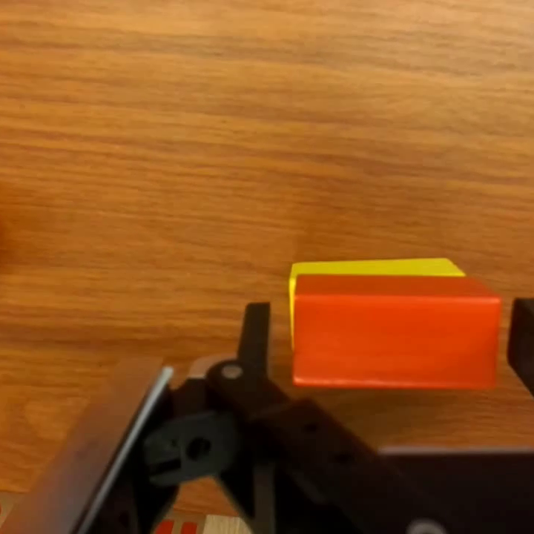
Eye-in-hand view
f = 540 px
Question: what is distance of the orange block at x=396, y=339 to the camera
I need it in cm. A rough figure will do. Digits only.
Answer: 15

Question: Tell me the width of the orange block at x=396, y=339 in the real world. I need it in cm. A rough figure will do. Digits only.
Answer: 3

